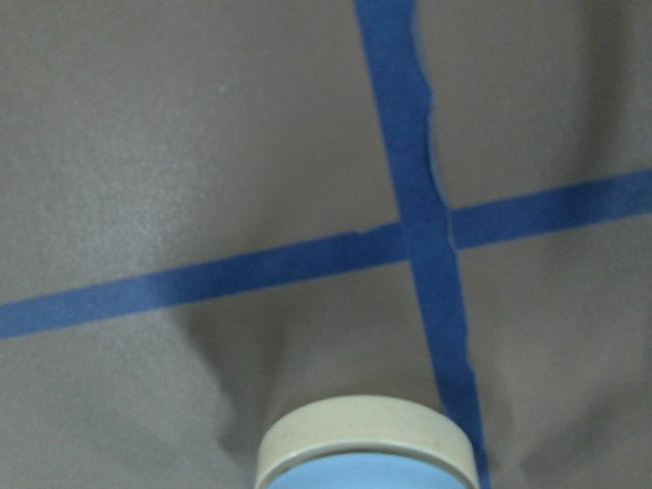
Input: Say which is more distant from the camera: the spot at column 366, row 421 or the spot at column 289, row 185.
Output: the spot at column 366, row 421
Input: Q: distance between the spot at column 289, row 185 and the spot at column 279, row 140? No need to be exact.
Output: about 11 mm
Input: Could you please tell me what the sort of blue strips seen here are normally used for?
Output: Masking or marking surfaces
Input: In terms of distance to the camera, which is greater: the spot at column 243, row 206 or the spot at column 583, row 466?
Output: the spot at column 583, row 466
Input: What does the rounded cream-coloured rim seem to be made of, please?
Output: Probably plastic
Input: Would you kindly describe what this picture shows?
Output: Two strips of blue tape cross on a dull grey-brown surface, with a rounded cream and light blue object partly visible at the bottom edge.
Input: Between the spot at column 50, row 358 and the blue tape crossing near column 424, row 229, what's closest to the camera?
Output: the blue tape crossing near column 424, row 229
